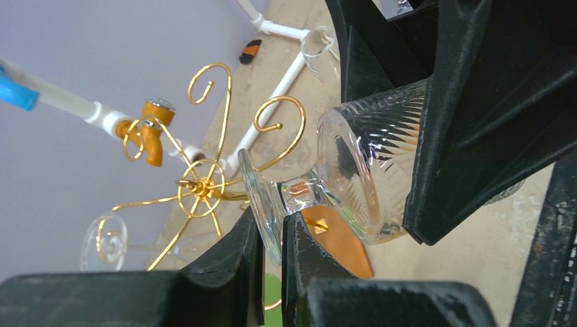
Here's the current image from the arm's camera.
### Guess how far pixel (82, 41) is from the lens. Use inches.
About 20.2 inches.

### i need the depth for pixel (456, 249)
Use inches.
About 17.4 inches.

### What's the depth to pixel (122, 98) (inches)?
About 23.2 inches.

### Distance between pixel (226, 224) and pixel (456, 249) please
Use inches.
About 17.6 inches.

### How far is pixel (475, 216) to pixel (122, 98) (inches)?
About 26.6 inches.

